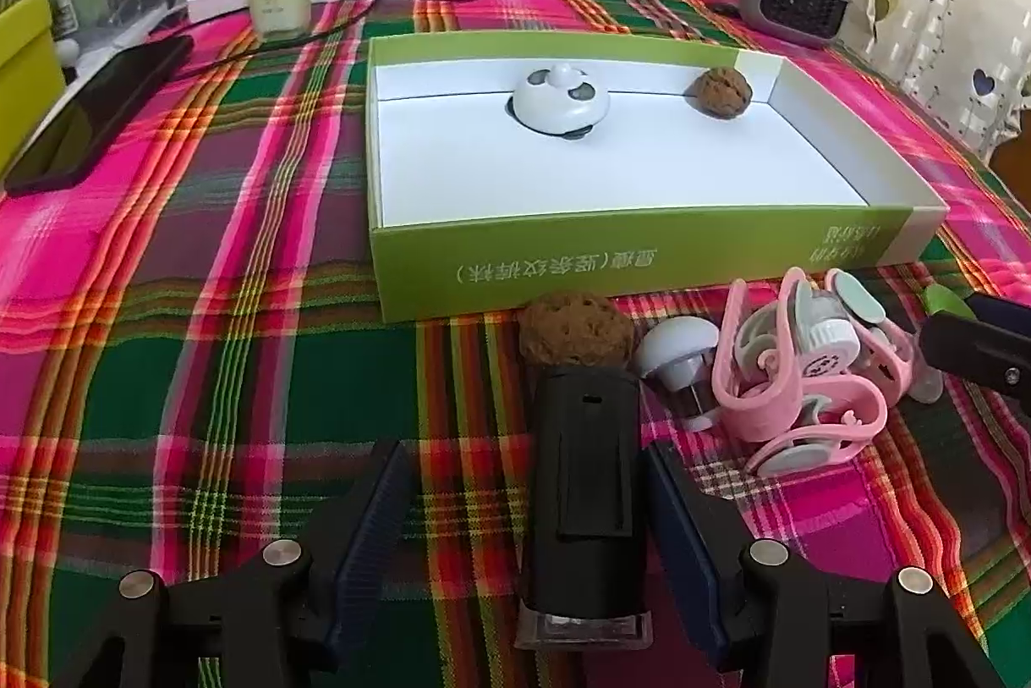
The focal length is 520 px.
Would a 0.01 metres slot accommodate the black case widthwise? -> no
Next: the white panda toy or the green tray, which is closer to the camera? -> the green tray
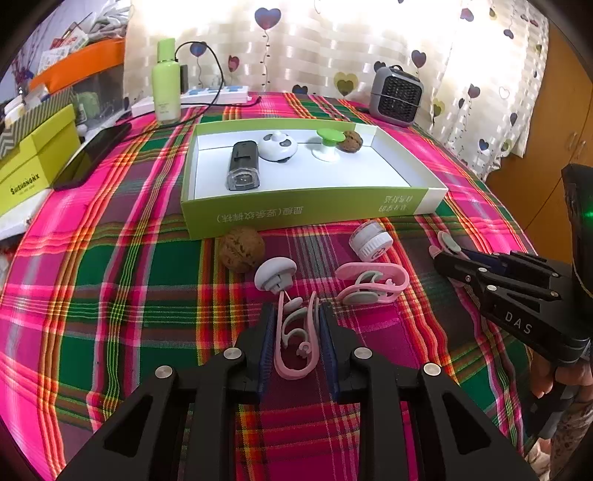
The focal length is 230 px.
Next: the pink loop clip or the white ribbed cap, which is closer to the camera? -> the pink loop clip
